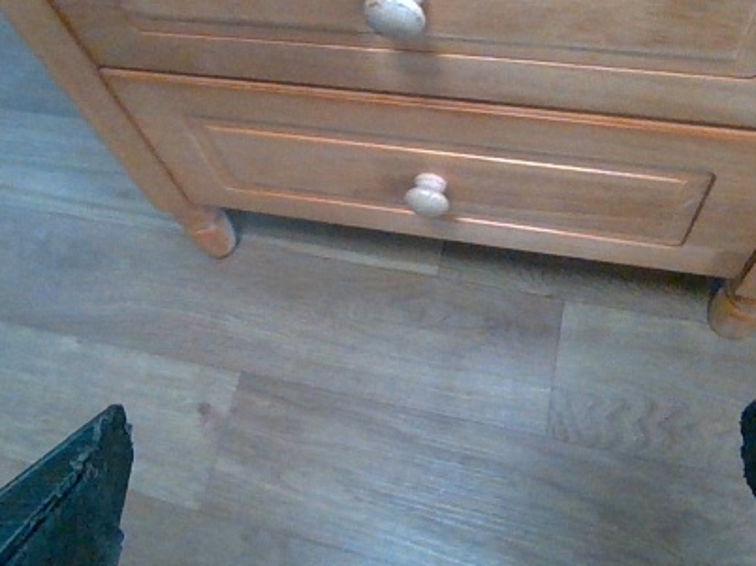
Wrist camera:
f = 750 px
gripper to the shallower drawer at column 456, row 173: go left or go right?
Right.
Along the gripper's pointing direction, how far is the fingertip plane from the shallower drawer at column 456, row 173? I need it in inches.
About 12 inches.
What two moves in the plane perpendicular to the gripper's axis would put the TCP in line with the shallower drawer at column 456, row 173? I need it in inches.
2 inches to the right and 4 inches down.
